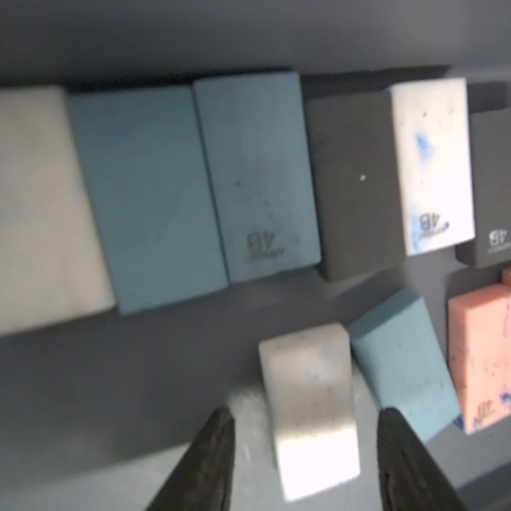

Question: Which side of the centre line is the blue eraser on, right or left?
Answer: right

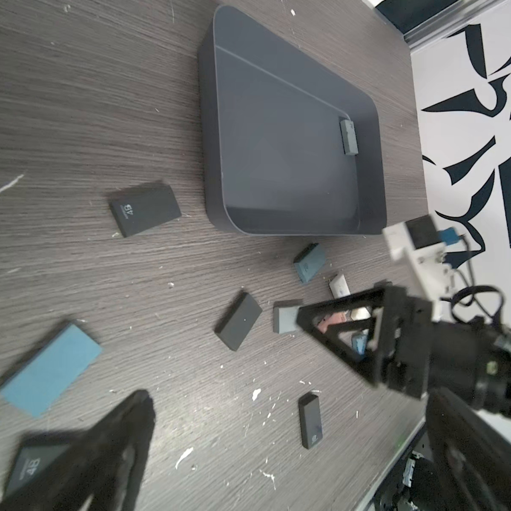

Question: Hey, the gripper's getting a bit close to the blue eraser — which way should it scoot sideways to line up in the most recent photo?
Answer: left

